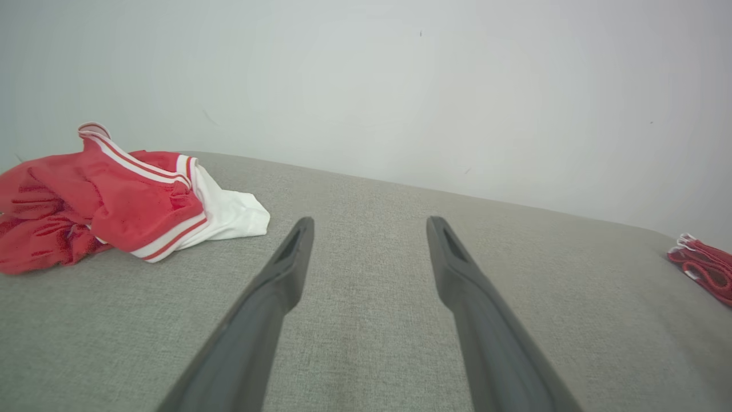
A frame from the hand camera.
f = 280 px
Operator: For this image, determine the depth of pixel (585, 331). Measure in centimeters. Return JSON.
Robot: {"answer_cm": 25.4}
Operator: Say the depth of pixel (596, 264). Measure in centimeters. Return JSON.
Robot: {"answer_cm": 35.9}
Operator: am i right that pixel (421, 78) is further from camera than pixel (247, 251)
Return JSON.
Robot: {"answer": true}
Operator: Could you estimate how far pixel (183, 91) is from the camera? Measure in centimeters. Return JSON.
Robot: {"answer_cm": 55.4}
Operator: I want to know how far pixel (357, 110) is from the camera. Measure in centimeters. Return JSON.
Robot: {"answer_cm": 58.2}
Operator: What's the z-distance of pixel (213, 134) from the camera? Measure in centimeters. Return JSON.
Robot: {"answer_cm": 59.7}
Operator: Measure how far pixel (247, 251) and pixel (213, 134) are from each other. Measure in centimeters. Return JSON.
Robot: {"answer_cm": 45.7}
